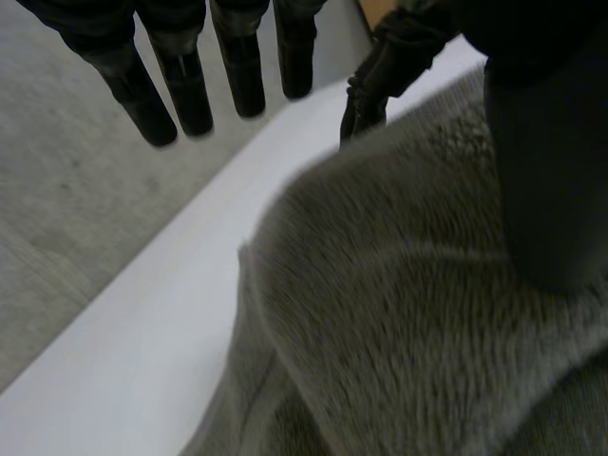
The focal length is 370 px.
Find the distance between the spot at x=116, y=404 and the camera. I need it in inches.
Approx. 13.0 in.

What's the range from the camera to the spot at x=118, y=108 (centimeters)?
Approx. 61.8 cm.

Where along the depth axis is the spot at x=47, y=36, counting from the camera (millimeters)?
Approx. 545 mm.

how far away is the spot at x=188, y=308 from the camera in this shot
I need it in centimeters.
Approx. 39.8 cm.

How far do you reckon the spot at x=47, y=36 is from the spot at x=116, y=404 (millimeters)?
Approx. 535 mm.

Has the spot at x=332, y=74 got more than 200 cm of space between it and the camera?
No.

